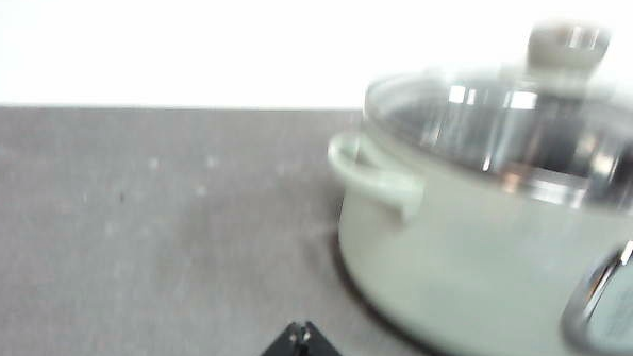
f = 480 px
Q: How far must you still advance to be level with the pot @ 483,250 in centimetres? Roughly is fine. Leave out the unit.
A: 13
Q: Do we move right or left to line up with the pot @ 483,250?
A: right
